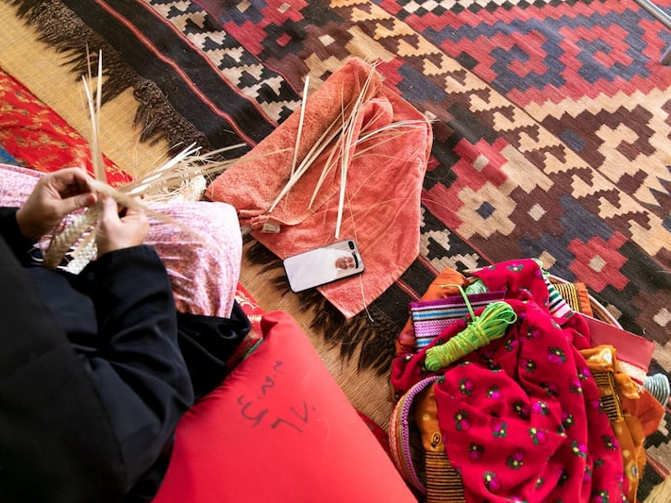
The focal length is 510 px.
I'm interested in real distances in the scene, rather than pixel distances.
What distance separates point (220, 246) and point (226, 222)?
3.7 inches

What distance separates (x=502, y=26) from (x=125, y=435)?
1750mm

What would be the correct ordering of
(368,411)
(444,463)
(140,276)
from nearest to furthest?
(140,276) → (444,463) → (368,411)

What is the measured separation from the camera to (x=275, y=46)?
67.7 inches

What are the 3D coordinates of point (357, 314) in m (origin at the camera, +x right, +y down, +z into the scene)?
(0.06, 0.18, 1.41)

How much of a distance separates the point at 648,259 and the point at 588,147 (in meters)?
0.39

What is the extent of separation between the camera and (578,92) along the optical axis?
1.71 meters

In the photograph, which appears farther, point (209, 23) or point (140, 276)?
point (209, 23)

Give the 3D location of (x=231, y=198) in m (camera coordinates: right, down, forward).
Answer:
(-0.29, -0.15, 1.42)

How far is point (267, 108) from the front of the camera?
1634mm

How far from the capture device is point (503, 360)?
1.18 meters

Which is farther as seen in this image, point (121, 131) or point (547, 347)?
point (121, 131)

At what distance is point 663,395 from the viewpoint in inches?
48.1

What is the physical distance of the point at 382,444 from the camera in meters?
1.26

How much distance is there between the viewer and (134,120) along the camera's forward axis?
1575mm

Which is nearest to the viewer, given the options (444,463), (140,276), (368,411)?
(140,276)

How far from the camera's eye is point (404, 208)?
58.1 inches

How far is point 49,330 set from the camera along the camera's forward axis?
0.62m

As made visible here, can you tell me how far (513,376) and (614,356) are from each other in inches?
8.9

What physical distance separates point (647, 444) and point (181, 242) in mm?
1261

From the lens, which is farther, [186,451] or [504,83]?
[504,83]

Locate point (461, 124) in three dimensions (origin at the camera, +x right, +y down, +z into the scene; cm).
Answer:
(40, -41, 165)

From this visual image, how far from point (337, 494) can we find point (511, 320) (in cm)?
59
